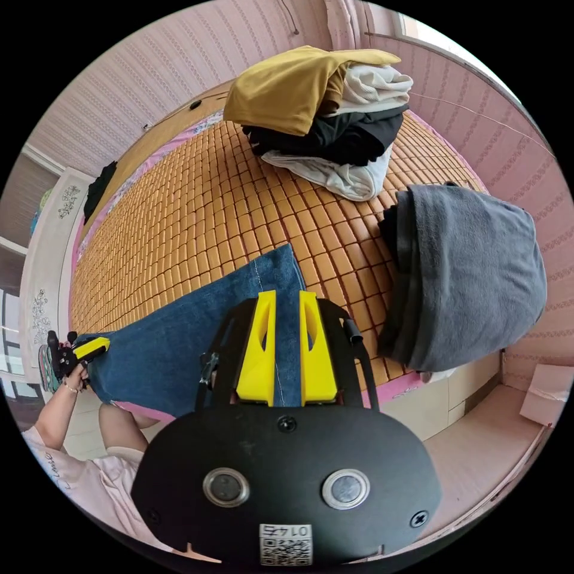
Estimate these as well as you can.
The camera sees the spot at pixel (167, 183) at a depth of 13.6 inches.
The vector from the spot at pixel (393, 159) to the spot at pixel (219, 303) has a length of 16.4 inches.
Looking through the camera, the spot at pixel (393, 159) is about 8.9 inches away.
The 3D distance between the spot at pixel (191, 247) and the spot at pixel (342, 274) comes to 10.6 inches.
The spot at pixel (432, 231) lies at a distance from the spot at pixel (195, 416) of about 8.7 inches.
